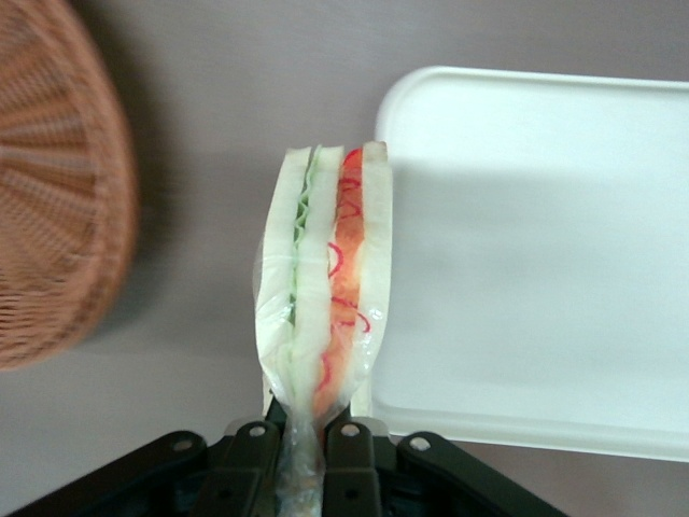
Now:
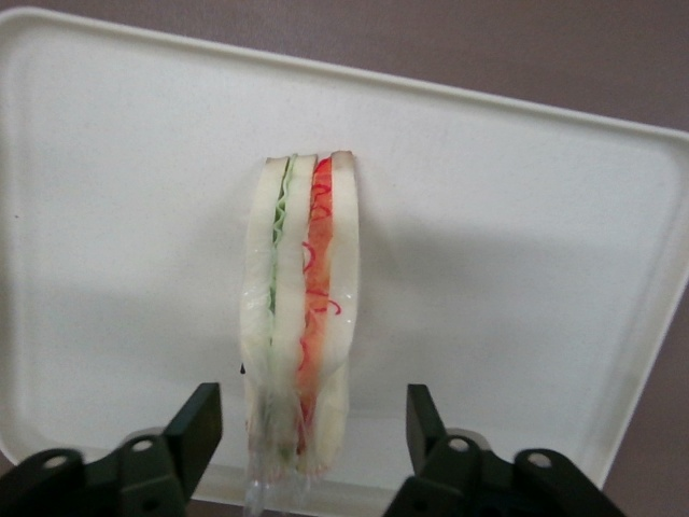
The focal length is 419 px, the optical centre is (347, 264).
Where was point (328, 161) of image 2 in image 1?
moved
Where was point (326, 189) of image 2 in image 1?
moved
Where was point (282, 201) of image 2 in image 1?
moved
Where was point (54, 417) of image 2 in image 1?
[388, 386]
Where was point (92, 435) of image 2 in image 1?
[416, 398]
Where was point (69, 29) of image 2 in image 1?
[445, 75]
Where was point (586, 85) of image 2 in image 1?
out of view
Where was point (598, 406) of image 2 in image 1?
out of view
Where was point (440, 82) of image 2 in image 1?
out of view
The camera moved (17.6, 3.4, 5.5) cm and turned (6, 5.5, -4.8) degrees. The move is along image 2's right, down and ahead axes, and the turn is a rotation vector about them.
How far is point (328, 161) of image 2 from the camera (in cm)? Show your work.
Same point in image 1: it moved, so can't triangulate
Estimated depth ≈ 20.9 cm
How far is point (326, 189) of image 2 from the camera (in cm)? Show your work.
Same point in image 1: it moved, so can't triangulate
Estimated depth ≈ 19.2 cm
